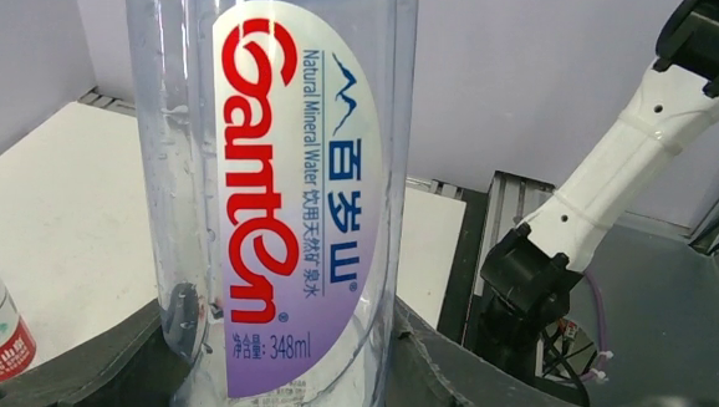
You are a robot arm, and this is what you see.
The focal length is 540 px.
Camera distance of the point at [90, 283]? Roughly 626 mm
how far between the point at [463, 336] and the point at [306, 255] Roughly 592 mm
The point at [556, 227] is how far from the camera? Roughly 527 mm
